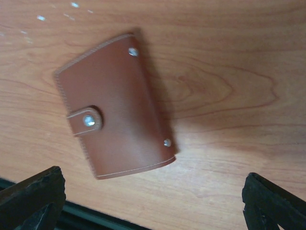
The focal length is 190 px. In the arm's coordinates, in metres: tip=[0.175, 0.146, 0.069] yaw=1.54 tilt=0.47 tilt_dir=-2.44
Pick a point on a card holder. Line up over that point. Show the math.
Card holder: pixel (117, 105)
Where the gripper would land: (180, 144)
Gap right in the picture: about -0.044 m
Gap up in the picture: about 0.033 m
Picture right, in the arm's axes = (cos(yaw), sin(yaw)) = (cos(1.54), sin(1.54)) = (0.031, 1.000)
Picture up, in the arm's axes = (-sin(yaw), cos(yaw)) = (-1.000, 0.031)
Move = gap right * picture right + gap up * picture up = -0.044 * (0.031, 1.000) + 0.033 * (-1.000, 0.031) = (-0.034, -0.043) m
Target = tip + move = (0.175, 0.146) + (-0.034, -0.043) = (0.141, 0.103) m
Distance to move = sqrt((-0.034)^2 + (-0.043)^2) = 0.055 m
Lined up before the move (within 0.02 m)? 0.055 >= 0.02, so no
